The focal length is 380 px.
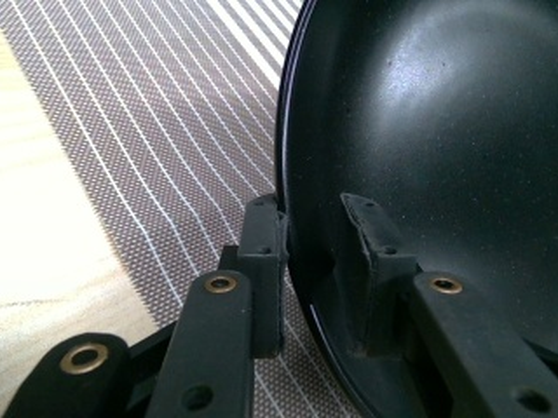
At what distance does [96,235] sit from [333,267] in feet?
0.351

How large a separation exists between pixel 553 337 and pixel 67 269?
19.7 cm

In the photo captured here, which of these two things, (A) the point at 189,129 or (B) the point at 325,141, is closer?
(B) the point at 325,141

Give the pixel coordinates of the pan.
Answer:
[503, 131]

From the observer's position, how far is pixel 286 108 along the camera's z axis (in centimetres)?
10.4

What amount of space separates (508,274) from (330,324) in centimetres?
10.3

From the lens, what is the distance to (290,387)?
160 mm

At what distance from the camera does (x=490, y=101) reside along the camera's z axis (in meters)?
0.160

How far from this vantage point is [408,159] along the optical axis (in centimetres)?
14.3

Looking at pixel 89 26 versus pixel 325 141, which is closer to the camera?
pixel 325 141

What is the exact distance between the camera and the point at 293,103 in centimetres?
10.6

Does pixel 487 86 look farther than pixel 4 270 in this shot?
Yes

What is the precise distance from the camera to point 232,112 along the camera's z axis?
0.248 metres

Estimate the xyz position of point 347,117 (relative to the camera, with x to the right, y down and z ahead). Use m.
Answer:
(0.023, -0.031, 0.127)

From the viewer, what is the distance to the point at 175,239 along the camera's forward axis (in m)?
0.175

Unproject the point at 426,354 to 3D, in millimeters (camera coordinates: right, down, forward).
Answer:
(26, 26, 66)

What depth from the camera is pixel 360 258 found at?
8.4 centimetres

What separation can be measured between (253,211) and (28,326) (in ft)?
0.313
